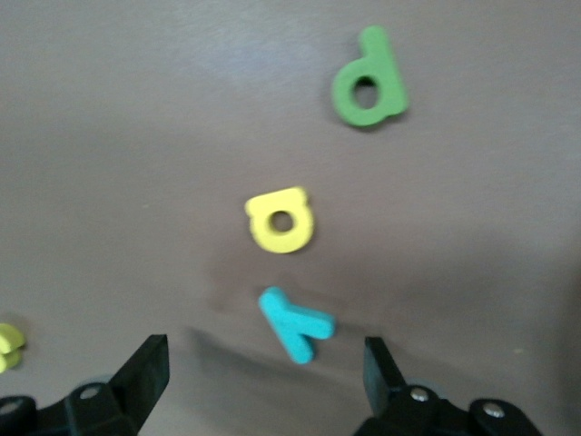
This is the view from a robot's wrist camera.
The spot at pixel (x=516, y=364) is at a depth of 14 centimeters.
Along the camera's viewing axis, the spot at pixel (x=505, y=300) is 14 centimeters out.
Depth comparison of the spot at pixel (x=546, y=185) and the spot at pixel (x=282, y=376): the farther is the spot at pixel (x=282, y=376).
